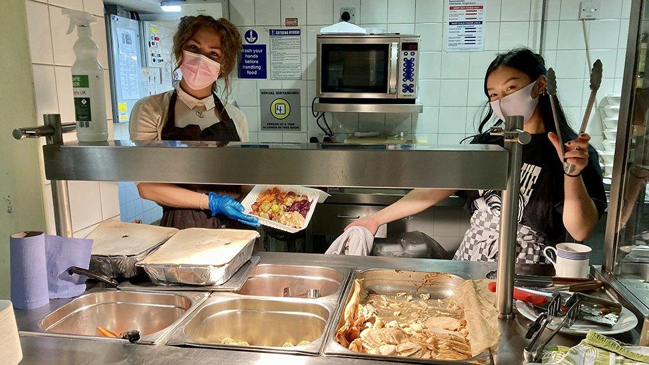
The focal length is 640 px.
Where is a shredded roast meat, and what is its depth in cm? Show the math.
Location: (403, 326)
Edge pixels: (344, 318), (467, 335)
Size in pixels = sqrt((467 - 344)^2 + (335 - 318)^2) = 124 px
Actual size: about 24.9 cm
Distance = focal length * actual size / size in pixels = 640 * 24.9 / 124 = 128.5 cm
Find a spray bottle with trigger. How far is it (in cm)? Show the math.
Location: (88, 80)
Edge pixels: (80, 11), (94, 140)
Size in pixels = sqrt((94 - 80)^2 + (140 - 11)^2) = 130 px
Actual size: about 26.9 cm
Distance = focal length * actual size / size in pixels = 640 * 26.9 / 130 = 132.4 cm
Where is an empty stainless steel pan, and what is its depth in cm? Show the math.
Location: (122, 314)
Edge pixels: (39, 323), (205, 296)
Size in pixels = sqrt((205 - 39)^2 + (323 - 296)^2) = 168 px
Actual size: about 36.4 cm
Distance = focal length * actual size / size in pixels = 640 * 36.4 / 168 = 138.7 cm
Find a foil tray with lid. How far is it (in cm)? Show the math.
Location: (199, 249)
Edge pixels: (145, 270), (254, 244)
Size in pixels = sqrt((254 - 145)^2 + (270 - 244)^2) = 112 px
Actual size: about 24.9 cm
Distance = focal length * actual size / size in pixels = 640 * 24.9 / 112 = 142.3 cm
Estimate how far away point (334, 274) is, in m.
1.498
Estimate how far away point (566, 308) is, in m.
1.268
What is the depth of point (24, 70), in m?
1.540
